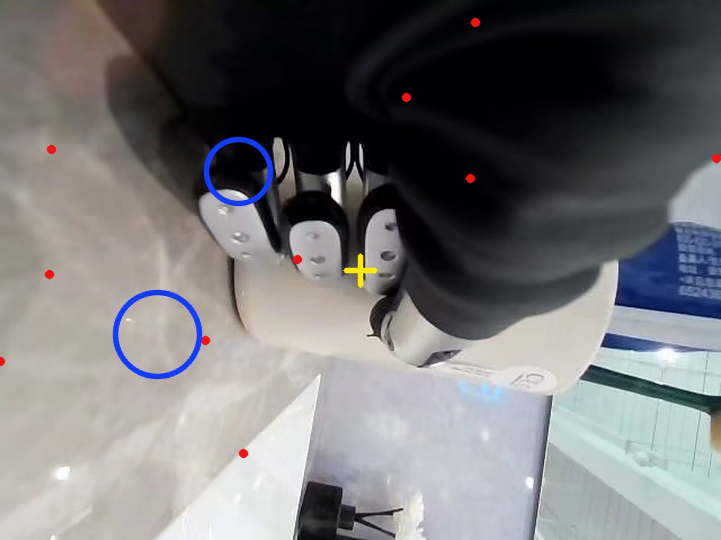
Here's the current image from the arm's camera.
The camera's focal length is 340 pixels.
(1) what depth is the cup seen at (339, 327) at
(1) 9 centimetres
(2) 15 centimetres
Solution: (2)
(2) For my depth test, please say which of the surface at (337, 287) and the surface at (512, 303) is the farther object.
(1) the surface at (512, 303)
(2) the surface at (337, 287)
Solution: (2)
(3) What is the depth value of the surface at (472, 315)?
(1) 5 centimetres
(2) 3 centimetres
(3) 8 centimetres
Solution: (3)
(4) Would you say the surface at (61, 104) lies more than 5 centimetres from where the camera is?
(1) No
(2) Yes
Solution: (2)
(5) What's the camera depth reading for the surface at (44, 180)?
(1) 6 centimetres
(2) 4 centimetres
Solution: (1)
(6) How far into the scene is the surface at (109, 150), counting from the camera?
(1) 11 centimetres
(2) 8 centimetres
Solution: (2)
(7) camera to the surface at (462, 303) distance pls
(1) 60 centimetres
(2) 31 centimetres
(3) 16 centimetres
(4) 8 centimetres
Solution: (4)
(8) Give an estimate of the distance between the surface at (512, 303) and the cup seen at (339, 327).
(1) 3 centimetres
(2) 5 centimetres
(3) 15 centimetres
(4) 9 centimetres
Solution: (4)
